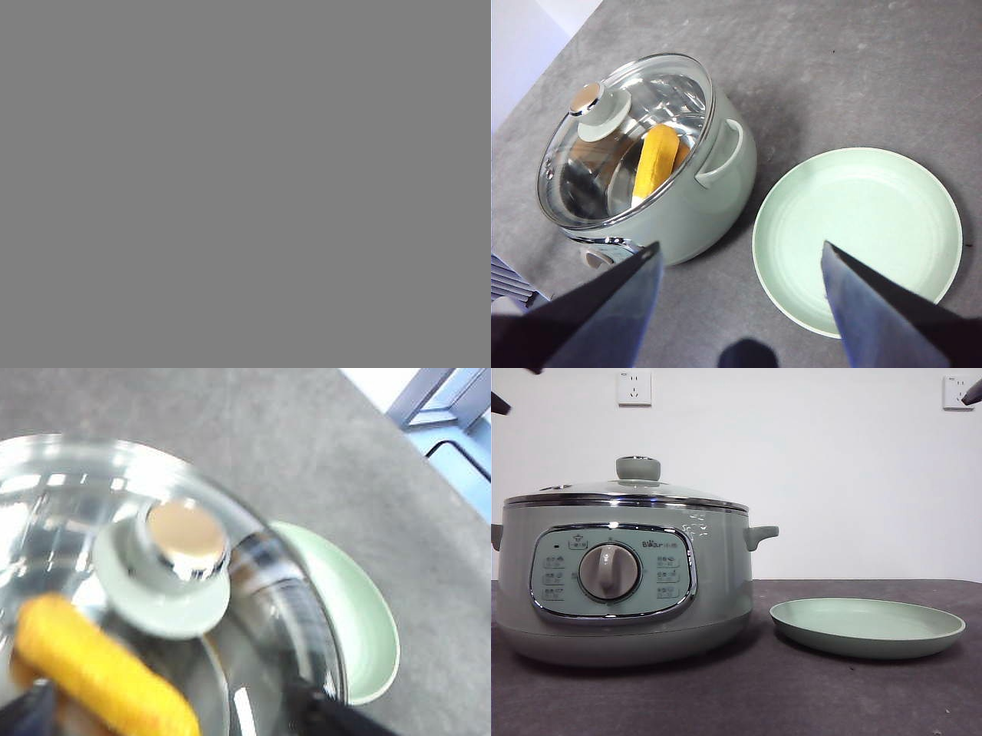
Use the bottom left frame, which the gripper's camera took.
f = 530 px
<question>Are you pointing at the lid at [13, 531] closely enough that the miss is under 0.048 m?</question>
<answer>Nope</answer>
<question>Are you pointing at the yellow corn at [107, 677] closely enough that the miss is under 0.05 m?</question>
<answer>Nope</answer>
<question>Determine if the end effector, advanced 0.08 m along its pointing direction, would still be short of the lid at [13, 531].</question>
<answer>Yep</answer>
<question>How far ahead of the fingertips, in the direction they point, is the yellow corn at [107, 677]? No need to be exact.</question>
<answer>0.14 m</answer>
